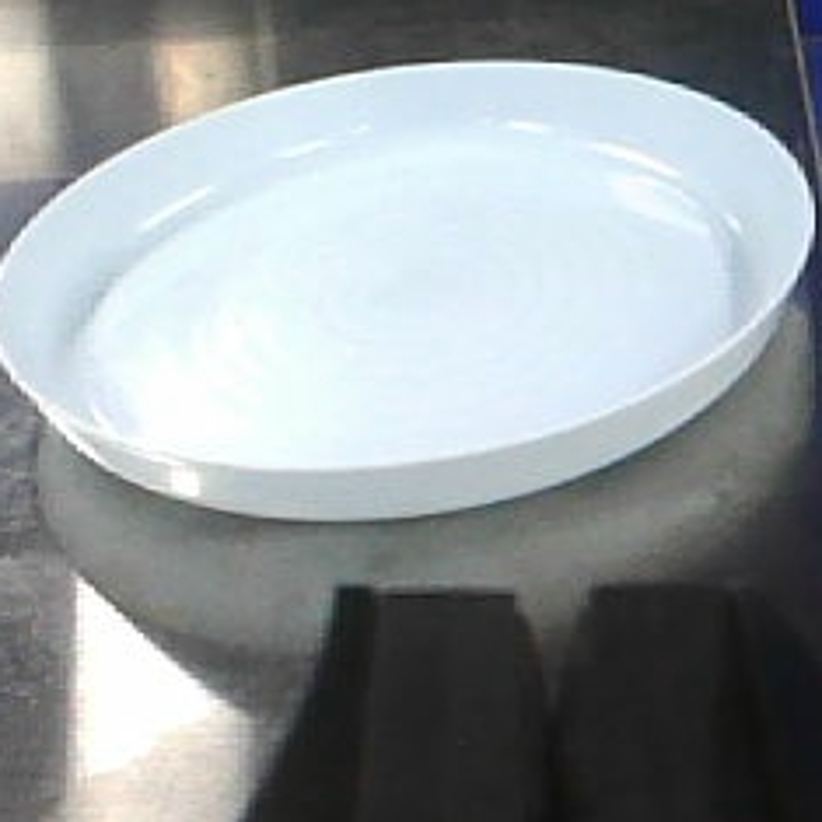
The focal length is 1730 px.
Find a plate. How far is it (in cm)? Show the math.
Position in the image: (428, 288)
Endpoints: (0, 359), (814, 223)
Apparent span = √((814 − 0)² + (359 − 223)²) = 825 px
True span ≈ 17.4 cm
Depth = focal length × true span / apparent span = 1730 × 17.4 / 825 = 36.5 cm
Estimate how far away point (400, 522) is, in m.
0.328
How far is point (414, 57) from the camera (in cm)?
52.6
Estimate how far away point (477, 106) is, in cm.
46.5
